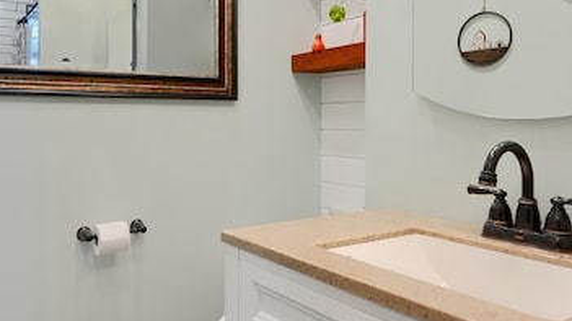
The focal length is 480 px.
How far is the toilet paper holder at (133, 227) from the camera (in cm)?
171.8
